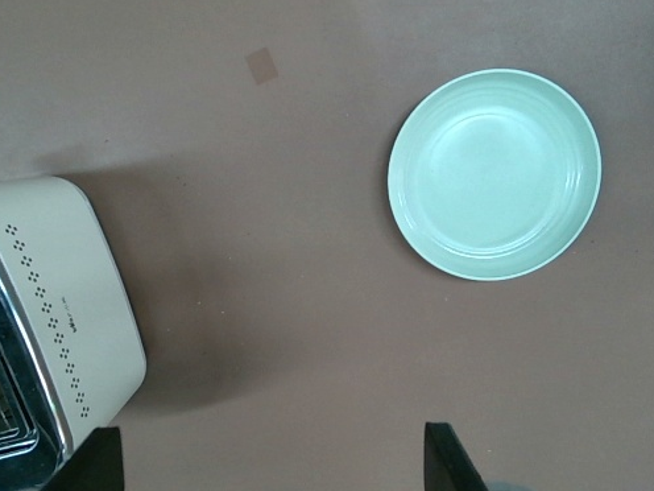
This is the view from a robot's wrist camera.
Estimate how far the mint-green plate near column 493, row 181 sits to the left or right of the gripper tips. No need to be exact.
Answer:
Right: 19 cm
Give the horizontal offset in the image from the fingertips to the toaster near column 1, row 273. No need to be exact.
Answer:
Left: 21 cm
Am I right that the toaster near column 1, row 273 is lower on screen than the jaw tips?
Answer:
No
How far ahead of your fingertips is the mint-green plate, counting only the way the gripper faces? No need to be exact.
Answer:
About 34 cm
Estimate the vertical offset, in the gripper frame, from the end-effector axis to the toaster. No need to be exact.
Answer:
Up: 2 cm
